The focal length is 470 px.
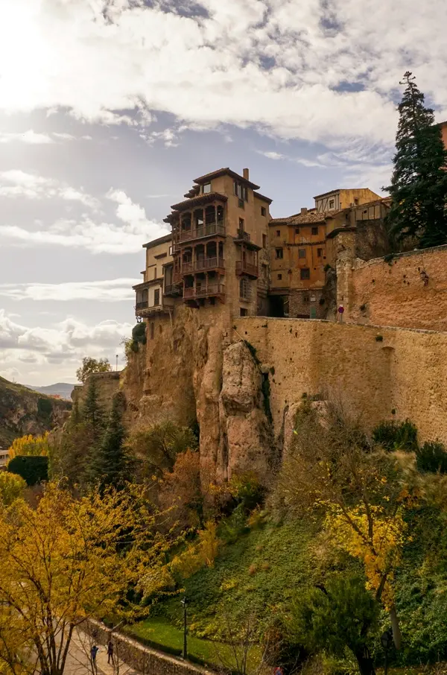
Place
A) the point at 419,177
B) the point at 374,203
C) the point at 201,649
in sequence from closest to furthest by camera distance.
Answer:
the point at 201,649 → the point at 419,177 → the point at 374,203

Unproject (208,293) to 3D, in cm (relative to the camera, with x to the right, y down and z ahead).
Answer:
(-118, -354, 3784)

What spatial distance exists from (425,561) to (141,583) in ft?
43.9

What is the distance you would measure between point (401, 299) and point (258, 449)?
13616 millimetres

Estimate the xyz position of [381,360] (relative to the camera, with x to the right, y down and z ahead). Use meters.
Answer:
(8.69, 1.29, 25.69)

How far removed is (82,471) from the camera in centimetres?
4059

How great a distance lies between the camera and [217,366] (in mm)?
37062

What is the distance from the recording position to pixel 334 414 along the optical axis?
25.3 m

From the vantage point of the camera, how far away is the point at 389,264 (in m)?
30.2

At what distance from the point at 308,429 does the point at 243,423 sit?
8.05 metres

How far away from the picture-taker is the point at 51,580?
13.3 metres

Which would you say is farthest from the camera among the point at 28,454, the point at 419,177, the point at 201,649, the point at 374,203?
the point at 28,454

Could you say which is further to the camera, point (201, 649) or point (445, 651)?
point (201, 649)

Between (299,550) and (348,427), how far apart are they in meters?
6.23

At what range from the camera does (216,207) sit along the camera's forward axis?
1531 inches

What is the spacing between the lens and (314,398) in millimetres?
28266

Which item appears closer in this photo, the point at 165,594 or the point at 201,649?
the point at 201,649

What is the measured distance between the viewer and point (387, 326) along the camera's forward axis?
2641 centimetres

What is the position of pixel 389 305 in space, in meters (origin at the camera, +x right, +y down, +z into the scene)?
(10.64, -2.03, 29.89)

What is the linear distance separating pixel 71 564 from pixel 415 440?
1624 centimetres

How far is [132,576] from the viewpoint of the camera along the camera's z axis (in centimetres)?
1537

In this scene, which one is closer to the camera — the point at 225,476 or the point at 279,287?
the point at 225,476

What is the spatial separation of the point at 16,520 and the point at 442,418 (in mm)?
17779
